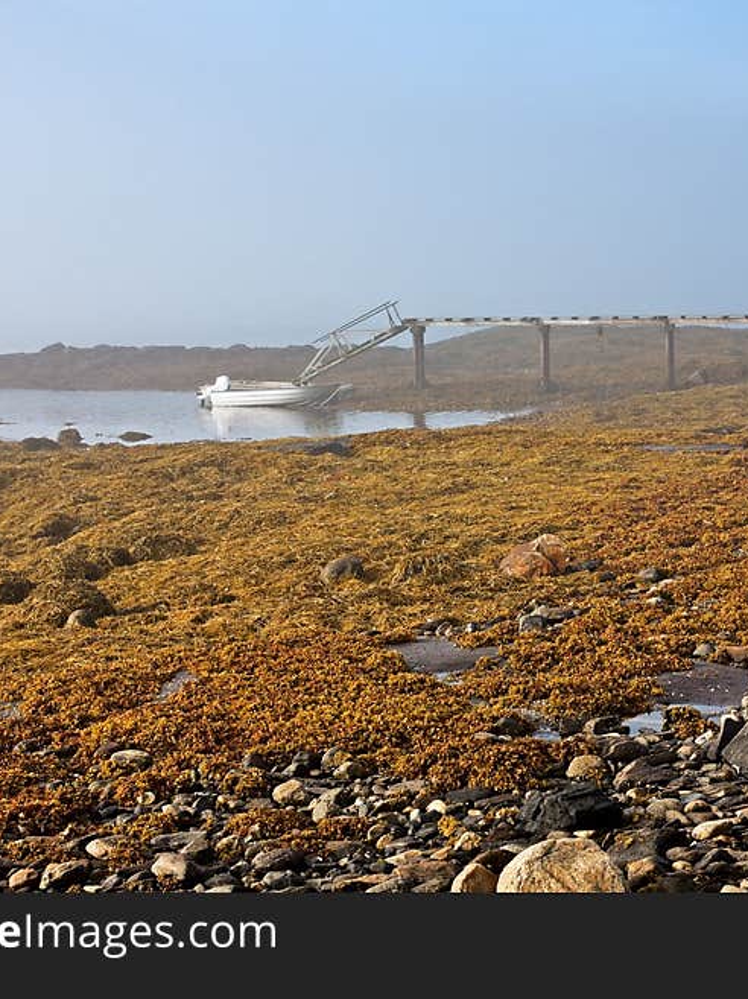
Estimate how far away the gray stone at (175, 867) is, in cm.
678.9
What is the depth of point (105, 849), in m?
7.266
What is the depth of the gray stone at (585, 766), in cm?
833.6
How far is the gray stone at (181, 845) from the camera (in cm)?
731.2
